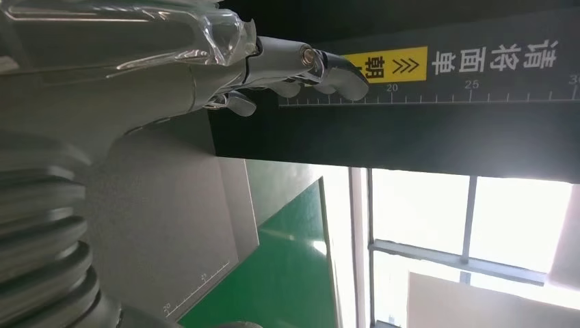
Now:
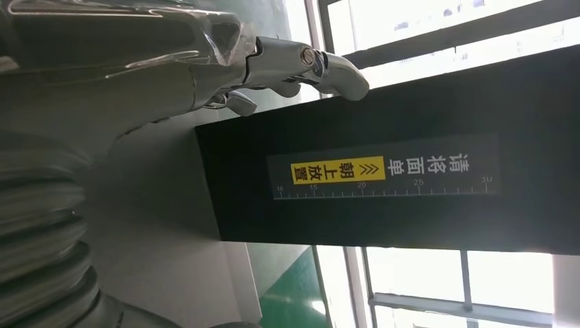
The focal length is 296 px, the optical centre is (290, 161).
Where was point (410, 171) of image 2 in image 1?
[462, 69]
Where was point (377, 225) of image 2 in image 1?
[405, 142]
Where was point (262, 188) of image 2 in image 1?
[265, 93]
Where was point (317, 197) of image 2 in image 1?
[331, 105]
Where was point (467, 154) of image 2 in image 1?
[557, 41]
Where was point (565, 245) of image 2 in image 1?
out of view
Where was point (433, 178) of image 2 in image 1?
[496, 78]
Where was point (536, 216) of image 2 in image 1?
out of view
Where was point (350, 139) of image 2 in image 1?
[385, 23]
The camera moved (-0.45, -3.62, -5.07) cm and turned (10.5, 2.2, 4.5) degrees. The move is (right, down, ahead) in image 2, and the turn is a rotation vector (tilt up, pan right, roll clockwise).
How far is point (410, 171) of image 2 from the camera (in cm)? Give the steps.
In image 1: (462, 69)
Lens distortion: small
Without the rotation = (462, 69) rotated by (-10.5, -2.2, -4.5) degrees = (435, 115)
Disparity in y = 115 - 171 = -56 px
Pixels from centre = 115 - 161 = -46 px
Depth = (focal length * move down - pixels from centre * move ahead) / disparity = (296 * (-3.62) - (-46) * (-5.07)) / (-56) = (-1071.52 - 233.22) / (-56) = -1304.74 / (-56) = 23.3 cm
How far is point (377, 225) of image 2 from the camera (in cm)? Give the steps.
In image 1: (405, 142)
Lens distortion: small
Without the rotation = (405, 142) rotated by (-10.5, -2.2, -4.5) degrees = (393, 188)
Disparity in y = 188 - 225 = -37 px
Pixels from centre = 188 - 161 = 27 px
Depth = (focal length * move down - pixels from centre * move ahead) / disparity = (296 * (-3.62) - 27 * (-5.07)) / (-37) = (-1071.52 - (-136.89)) / (-37) = -934.63 / (-37) = 25.3 cm
